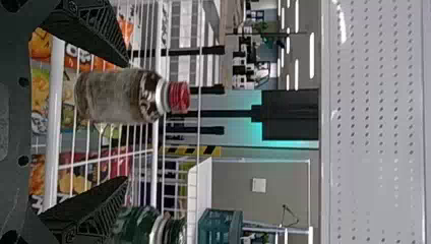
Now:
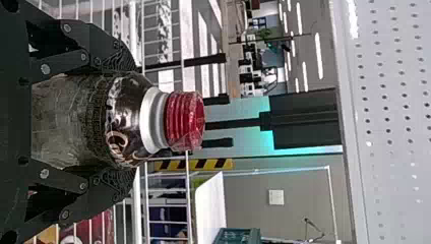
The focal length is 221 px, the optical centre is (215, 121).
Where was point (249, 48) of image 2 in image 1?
[245, 40]
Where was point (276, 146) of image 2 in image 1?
[265, 138]
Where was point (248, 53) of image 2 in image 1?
[243, 45]
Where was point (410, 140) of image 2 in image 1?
[366, 134]
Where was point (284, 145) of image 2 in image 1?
[271, 137]
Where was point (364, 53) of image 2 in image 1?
[342, 66]
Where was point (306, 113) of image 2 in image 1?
[294, 109]
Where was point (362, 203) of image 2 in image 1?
[328, 177]
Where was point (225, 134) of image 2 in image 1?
[218, 123]
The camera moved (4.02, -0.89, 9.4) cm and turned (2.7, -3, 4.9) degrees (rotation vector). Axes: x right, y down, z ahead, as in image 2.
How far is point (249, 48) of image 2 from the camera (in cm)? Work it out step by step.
In image 1: (245, 40)
Lens distortion: small
With the camera's turn undone = (245, 40) rotated by (-2.7, 3, -4.9) degrees = (250, 48)
Parallax in x = 250 - 249 = 1 px, too small to triangulate
Depth by eye ~ 913.0 cm
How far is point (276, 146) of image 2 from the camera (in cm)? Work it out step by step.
In image 1: (265, 138)
Lens distortion: small
With the camera's turn undone = (265, 138) rotated by (-2.7, 3, -4.9) degrees = (279, 144)
Parallax in x = 279 - 276 = 3 px, too small to triangulate
Depth by eye ~ 134.2 cm
